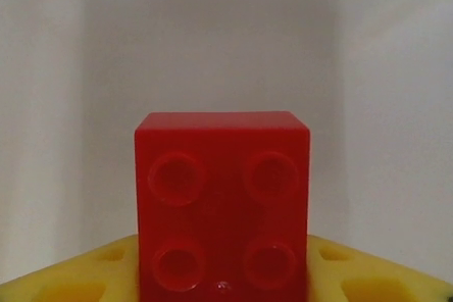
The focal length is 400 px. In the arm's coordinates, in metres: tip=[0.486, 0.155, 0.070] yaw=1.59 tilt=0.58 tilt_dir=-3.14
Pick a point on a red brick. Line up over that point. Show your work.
Red brick: at (222, 214)
Going straight down, the gripper lands at: (219, 257)
Gap right in the image ≈ 0.001 m
Gap up in the image ≈ 0.012 m
Image right, in the arm's axes = (cos(yaw), sin(yaw)) = (cos(1.59), sin(1.59)) = (-0.019, 1.000)
Image up, in the arm's axes = (-sin(yaw), cos(yaw)) = (-1.000, -0.019)
Move = gap right × image right + gap up × image up = 0.001 × (-0.019, 1.000) + 0.012 × (-1.000, -0.019) = (-0.012, 0.001) m
New position = tip + move = (0.486, 0.155) + (-0.012, 0.001) = (0.474, 0.156) m
Length of the move = √((-0.012)² + 0.001²) = 0.012 m
Lined up before moving (within 0.02 m)? 0.012 < 0.02, so yes
